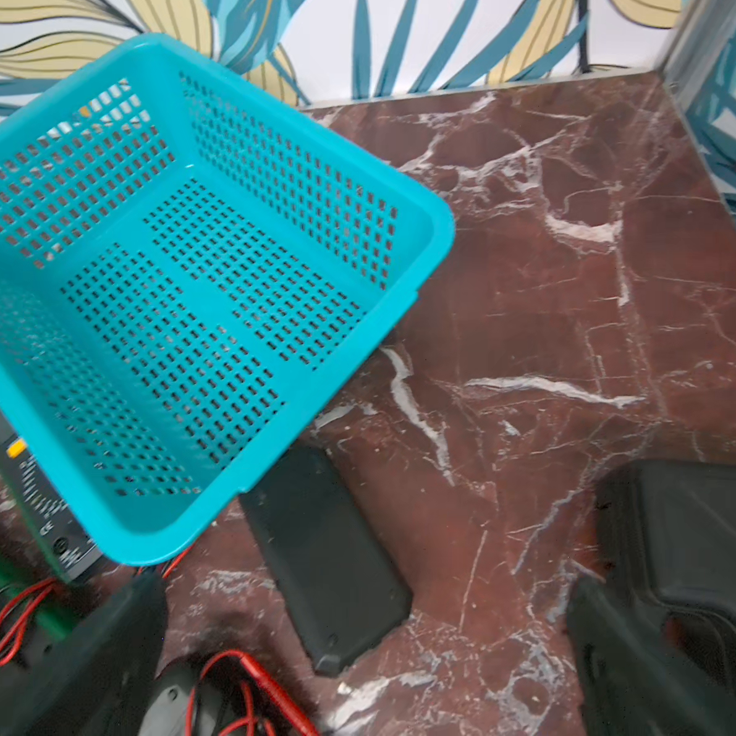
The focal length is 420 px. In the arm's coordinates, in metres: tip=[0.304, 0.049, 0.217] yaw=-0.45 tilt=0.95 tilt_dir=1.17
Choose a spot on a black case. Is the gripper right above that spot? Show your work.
Black case: pixel (342, 585)
Spot straight below the gripper: (380, 595)
Offset right in the picture ≈ -0.021 m
Offset up in the picture ≈ 0.004 m
Picture right, in the arm's axes = (cos(yaw), sin(yaw)) = (cos(-0.45), sin(-0.45)) = (0.900, -0.435)
Picture up, in the arm's axes = (-sin(yaw), cos(yaw)) = (0.435, 0.900)
Move = offset right × picture right + offset up × picture up = -0.021 × (0.900, -0.435) + 0.004 × (0.435, 0.900) = (-0.017, 0.013) m
Target = tip + move = (0.304, 0.049) + (-0.017, 0.013) = (0.287, 0.062) m
Length of the move = √((-0.017)² + 0.013²) = 0.021 m
Lined up (within 0.02 m)? 0.021 ≥ 0.02, so no
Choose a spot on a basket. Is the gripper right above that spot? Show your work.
Basket: pixel (165, 258)
Spot straight below the gripper: (380, 595)
Offset right in the picture ≈ -0.203 m
Offset up in the picture ≈ 0.265 m
Picture right, in the arm's axes = (cos(yaw), sin(yaw)) = (cos(-0.45), sin(-0.45)) = (0.900, -0.435)
Picture up, in the arm's axes = (-sin(yaw), cos(yaw)) = (0.435, 0.900)
Move = offset right × picture right + offset up × picture up = -0.203 × (0.900, -0.435) + 0.265 × (0.435, 0.900) = (-0.067, 0.327) m
Target = tip + move = (0.304, 0.049) + (-0.067, 0.327) = (0.237, 0.376) m
Length of the move = √((-0.067)² + 0.327²) = 0.334 m
Lined up (within 0.02 m)? 0.334 ≥ 0.02, so no
